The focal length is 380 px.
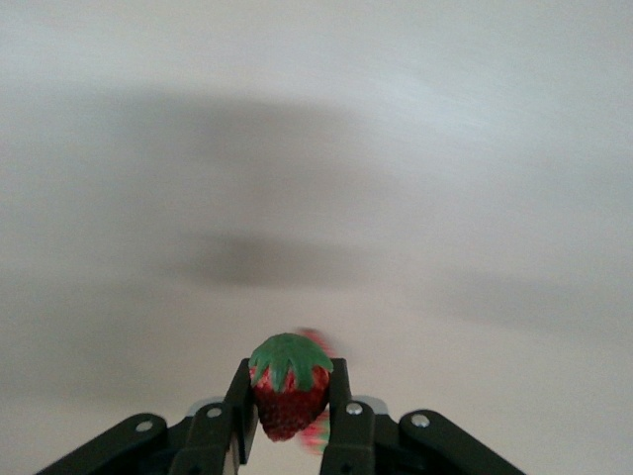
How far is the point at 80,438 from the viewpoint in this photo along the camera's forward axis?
0.342 meters

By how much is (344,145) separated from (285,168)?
42 mm

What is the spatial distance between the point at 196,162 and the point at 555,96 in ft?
0.769

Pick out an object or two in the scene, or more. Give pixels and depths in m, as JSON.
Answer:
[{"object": "dark green leafy cap", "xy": [287, 352], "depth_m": 0.140}]

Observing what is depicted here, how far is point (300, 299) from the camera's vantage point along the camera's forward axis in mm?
289

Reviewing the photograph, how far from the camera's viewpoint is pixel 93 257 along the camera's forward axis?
0.286 metres

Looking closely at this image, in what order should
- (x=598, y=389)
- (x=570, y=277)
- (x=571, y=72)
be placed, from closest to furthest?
(x=571, y=72) < (x=570, y=277) < (x=598, y=389)

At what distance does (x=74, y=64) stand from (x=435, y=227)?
0.260 metres

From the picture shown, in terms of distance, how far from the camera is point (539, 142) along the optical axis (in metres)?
0.244

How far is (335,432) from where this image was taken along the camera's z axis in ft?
0.344

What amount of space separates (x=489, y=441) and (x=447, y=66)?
0.300m

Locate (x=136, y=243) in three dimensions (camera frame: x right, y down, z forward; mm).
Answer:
(-134, 4, 281)

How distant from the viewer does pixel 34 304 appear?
0.987 feet

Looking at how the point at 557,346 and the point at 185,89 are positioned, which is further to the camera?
the point at 557,346

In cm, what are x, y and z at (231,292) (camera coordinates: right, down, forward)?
(-6.6, 4.0, 29.0)

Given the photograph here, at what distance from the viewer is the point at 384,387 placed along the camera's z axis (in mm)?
310

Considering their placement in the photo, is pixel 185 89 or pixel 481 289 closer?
pixel 185 89

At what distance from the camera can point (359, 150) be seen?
0.826 feet
